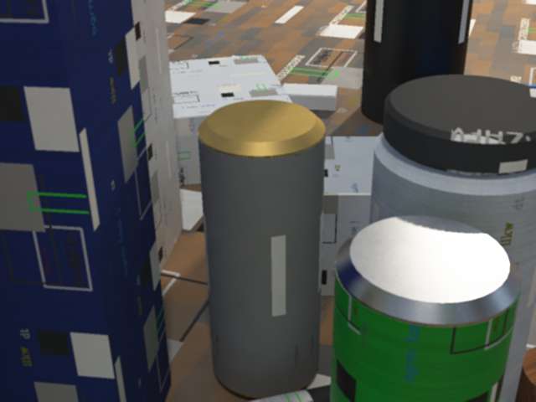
Tell me the distance from the viewpoint to the can at column 263, row 243. I need it in mm. Tell me briefly.

I'd say 295 mm.

When you look at this picture and think about how far things are from the camera, which would you say is nearer, the block at column 312, row 95 or the spot at column 478, row 85? Tell me briefly.

Should be the spot at column 478, row 85.

At what distance from the camera does the spot at column 28, row 342 appear (mm)? Tell me briefly.

Roughly 262 mm.

Guess how far the spot at column 100, row 5 is from the lens. I need it in mm. Tell me briefly.

Somewhere near 231 mm.

In terms of depth, which comes first from the camera: the spot at column 404, row 347 or the spot at column 80, row 349? Tell me briefly.

The spot at column 404, row 347, by the look of it.

